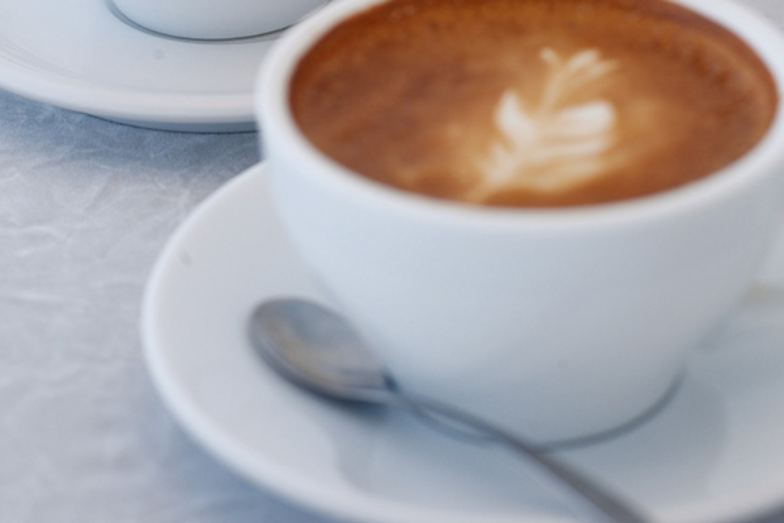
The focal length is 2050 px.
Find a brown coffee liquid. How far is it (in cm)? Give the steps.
Location: (531, 93)
Endpoints: (291, 88), (776, 97)
Size in pixels = √((776 - 291)² + (97 - 88)²) = 485 px
True size ≈ 8.6 cm
Depth = focal length × true size / size in pixels = 2050 × 8.6 / 485 = 36.4 cm
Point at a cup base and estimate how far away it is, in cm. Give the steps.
Location: (186, 37)
Endpoints: (109, 11), (279, 35)
Size in pixels = √((279 - 109)² + (35 - 11)²) = 172 px
True size ≈ 4.3 cm
Depth = focal length × true size / size in pixels = 2050 × 4.3 / 172 = 51.2 cm
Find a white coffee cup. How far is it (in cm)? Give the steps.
Location: (537, 266)
Endpoints: (296, 246), (777, 230)
Size in pixels = √((777 - 296)² + (246 - 230)²) = 481 px
True size ≈ 8.0 cm
Depth = focal length × true size / size in pixels = 2050 × 8.0 / 481 = 34.1 cm
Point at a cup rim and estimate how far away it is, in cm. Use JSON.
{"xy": [536, 216], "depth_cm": 32.8}
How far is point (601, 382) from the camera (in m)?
0.349
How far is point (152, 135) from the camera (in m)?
0.474
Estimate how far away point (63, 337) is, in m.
0.405
